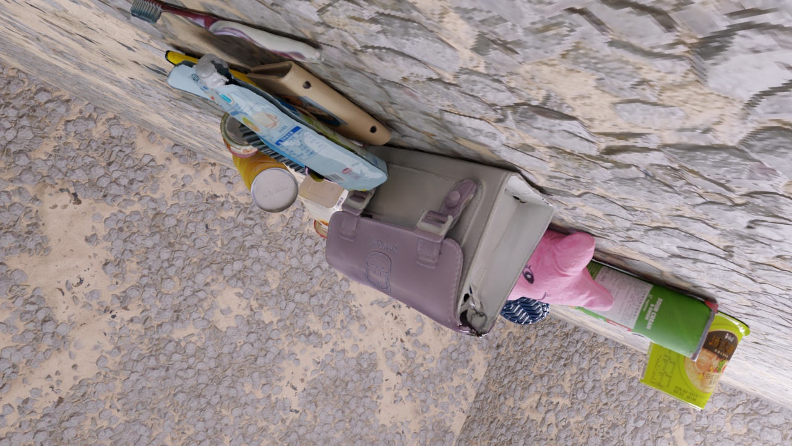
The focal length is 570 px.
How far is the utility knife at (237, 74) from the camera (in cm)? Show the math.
Edge pixels: (164, 56), (248, 77)
True size parallel to the image plane ≈ 8.5 cm
Size in the image = √((248 − 164)² + (77 − 56)²) = 87 px
Depth = focal length × true size / size in the image = 570 × 8.5 / 87 = 55.7 cm
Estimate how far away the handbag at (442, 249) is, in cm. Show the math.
Edge pixels: (367, 148), (542, 236)
True size parallel to the image plane ≈ 18.9 cm
Size in the image = √((542 − 367)² + (236 − 148)²) = 196 px
Depth = focal length × true size / size in the image = 570 × 18.9 / 196 = 55.0 cm
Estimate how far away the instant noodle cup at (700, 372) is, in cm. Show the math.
Edge pixels: (721, 312), (670, 396)
True size parallel to the image plane ≈ 12.9 cm
Size in the image = √((721 − 670)² + (396 − 312)²) = 98 px
Depth = focal length × true size / size in the image = 570 × 12.9 / 98 = 75.0 cm
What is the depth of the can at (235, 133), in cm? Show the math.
Edge pixels: (223, 114), (251, 156)
True size parallel to the image plane ≈ 7.0 cm
Size in the image = √((251 − 223)² + (156 − 114)²) = 50 px
Depth = focal length × true size / size in the image = 570 × 7.0 / 50 = 79.8 cm
